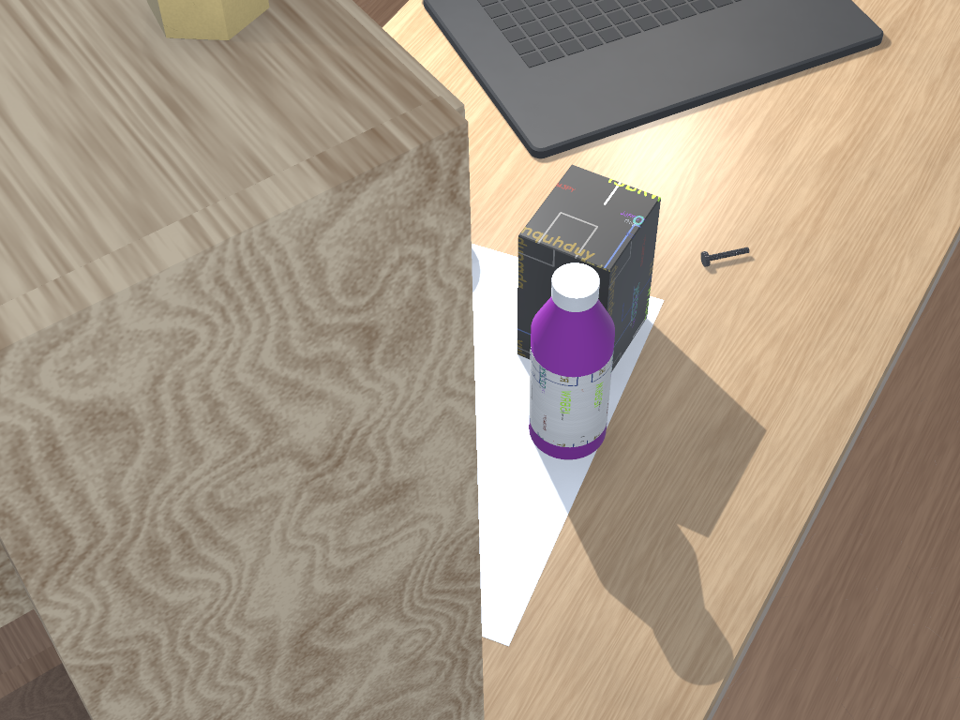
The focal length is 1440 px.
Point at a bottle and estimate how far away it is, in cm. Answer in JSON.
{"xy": [571, 366], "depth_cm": 92.4}
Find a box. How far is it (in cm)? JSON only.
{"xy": [595, 240], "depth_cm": 96.2}
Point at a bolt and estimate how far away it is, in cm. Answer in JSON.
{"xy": [722, 255], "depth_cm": 111.5}
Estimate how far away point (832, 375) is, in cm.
104.9
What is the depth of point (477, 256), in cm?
112.8
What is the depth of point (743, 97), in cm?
124.2
